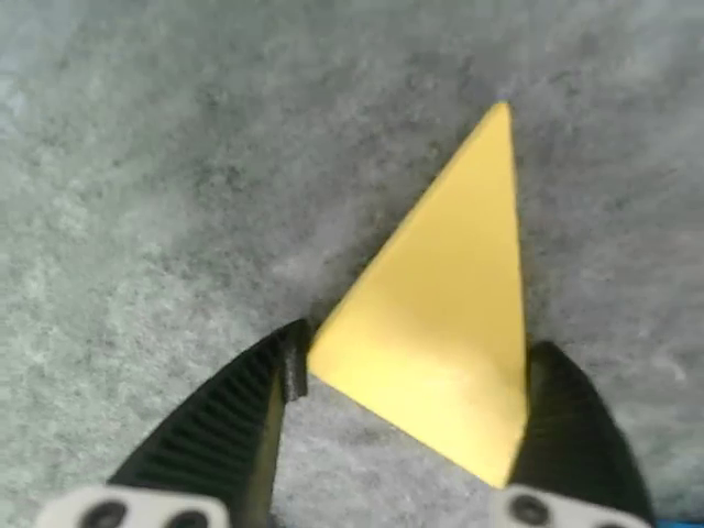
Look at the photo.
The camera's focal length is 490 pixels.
the point at (571, 243) depth estimate = 0.105m
the point at (375, 222) depth estimate = 0.107m
the point at (604, 37) depth estimate = 0.090m
the point at (573, 131) depth estimate = 0.096m
